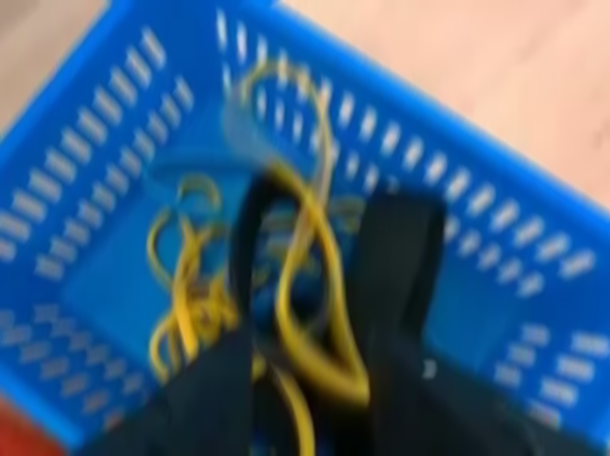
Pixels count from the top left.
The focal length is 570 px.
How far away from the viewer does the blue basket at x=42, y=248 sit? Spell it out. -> seventeen centimetres
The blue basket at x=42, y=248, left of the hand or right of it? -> left
